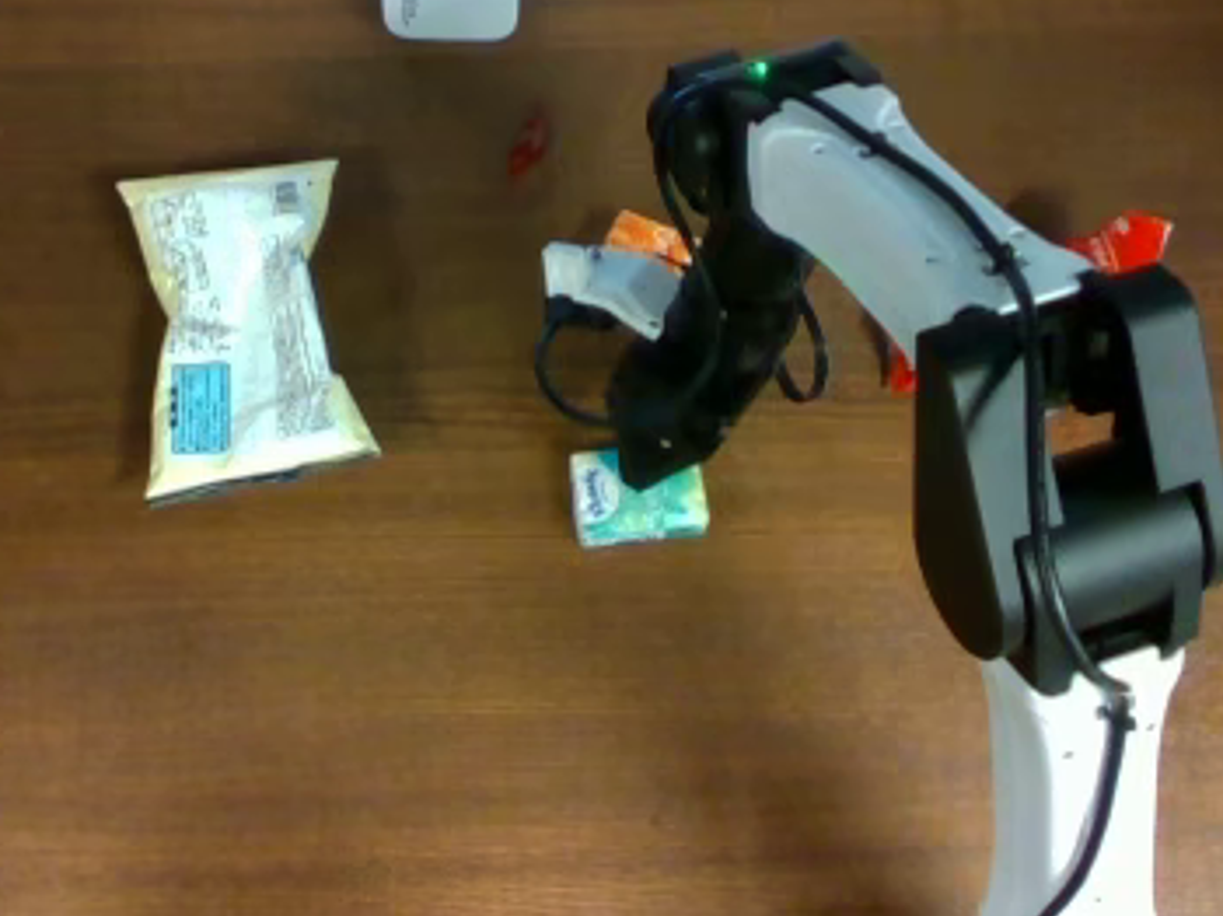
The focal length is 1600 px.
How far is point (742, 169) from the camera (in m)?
0.715
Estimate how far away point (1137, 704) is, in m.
0.586
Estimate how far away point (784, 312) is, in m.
0.805
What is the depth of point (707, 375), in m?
0.829
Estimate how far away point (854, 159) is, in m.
0.651
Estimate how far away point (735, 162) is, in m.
0.722
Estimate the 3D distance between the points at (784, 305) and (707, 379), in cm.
5.7
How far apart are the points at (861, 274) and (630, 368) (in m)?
0.197
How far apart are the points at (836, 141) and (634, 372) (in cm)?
19.8
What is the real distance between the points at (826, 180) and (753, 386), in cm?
20.4
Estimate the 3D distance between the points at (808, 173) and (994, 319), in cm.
14.2
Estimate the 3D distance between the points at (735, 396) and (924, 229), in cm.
23.8
